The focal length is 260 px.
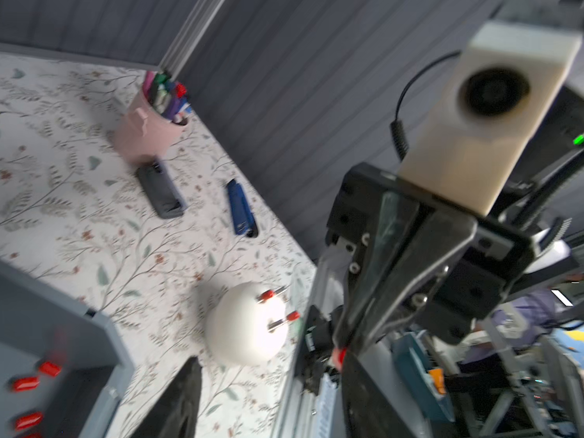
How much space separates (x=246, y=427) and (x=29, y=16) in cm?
70.3

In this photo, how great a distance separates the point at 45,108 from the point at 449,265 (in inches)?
22.65

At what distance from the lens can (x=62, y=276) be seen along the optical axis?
0.298 meters

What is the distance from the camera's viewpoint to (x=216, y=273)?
1.643 ft

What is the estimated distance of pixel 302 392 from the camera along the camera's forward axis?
0.517 m

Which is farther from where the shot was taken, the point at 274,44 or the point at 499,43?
the point at 274,44

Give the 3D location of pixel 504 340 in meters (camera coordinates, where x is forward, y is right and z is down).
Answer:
(0.784, 0.579, 0.315)

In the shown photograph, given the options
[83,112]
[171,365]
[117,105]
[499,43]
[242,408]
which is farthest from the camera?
[117,105]

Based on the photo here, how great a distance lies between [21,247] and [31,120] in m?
0.209

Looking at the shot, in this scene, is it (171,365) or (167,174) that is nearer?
(171,365)

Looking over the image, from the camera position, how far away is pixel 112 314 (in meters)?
0.321

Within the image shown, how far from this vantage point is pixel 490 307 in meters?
0.153

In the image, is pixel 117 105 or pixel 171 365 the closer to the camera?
pixel 171 365

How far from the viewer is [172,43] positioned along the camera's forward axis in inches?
27.82

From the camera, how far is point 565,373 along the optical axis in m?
0.629

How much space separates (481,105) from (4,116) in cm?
54.5

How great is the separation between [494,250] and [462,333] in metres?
0.048

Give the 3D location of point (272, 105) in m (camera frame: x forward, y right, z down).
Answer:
(0.755, -0.060, -0.304)

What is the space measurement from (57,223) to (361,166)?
0.390 m

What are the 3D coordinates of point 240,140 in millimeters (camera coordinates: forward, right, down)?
(812, -165, -231)

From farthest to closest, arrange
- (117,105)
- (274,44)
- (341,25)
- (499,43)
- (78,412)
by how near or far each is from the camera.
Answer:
(274,44)
(341,25)
(117,105)
(78,412)
(499,43)

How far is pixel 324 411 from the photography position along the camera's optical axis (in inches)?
21.25

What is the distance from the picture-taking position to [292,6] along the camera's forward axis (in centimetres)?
66.2
